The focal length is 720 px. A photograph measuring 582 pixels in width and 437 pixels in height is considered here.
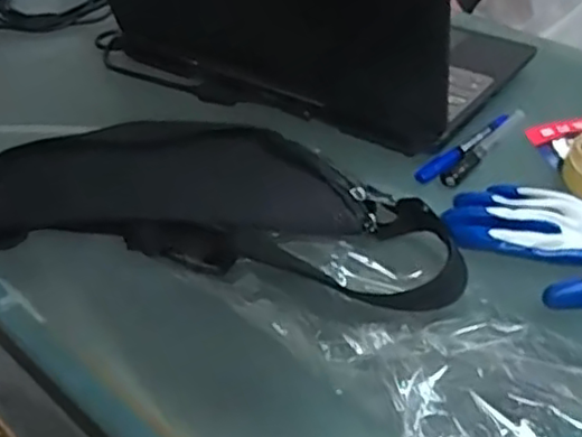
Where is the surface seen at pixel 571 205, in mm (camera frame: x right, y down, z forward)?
(196, -9, 509)

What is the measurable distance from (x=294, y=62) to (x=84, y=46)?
30.0 centimetres

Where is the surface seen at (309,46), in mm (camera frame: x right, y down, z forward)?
(16, -146, 615)

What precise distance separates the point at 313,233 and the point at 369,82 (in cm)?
16.6

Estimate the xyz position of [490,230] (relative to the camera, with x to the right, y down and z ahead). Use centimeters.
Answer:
(13.5, 0.8, 48.9)

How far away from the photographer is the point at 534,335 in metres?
0.43

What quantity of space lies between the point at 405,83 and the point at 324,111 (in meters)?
0.08

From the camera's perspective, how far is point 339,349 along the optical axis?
0.40 m

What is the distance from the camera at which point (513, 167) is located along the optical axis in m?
0.63

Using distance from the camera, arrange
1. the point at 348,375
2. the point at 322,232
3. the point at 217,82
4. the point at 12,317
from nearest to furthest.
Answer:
the point at 348,375
the point at 12,317
the point at 322,232
the point at 217,82

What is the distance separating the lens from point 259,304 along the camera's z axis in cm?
43.4

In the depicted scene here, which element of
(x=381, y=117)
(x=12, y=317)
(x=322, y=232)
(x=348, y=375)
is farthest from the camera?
(x=381, y=117)

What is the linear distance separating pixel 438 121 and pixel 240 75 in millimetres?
193

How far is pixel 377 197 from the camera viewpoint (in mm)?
517

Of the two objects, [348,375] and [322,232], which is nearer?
[348,375]

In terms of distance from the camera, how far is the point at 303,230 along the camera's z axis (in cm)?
50.0

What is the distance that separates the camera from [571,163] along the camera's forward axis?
1.842ft

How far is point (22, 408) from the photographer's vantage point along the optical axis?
50.7 centimetres

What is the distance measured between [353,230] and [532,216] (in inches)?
4.85

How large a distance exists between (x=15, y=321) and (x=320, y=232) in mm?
205

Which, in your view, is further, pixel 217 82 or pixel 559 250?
pixel 217 82

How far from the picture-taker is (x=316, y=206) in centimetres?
50.3

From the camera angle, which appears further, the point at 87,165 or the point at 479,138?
the point at 479,138
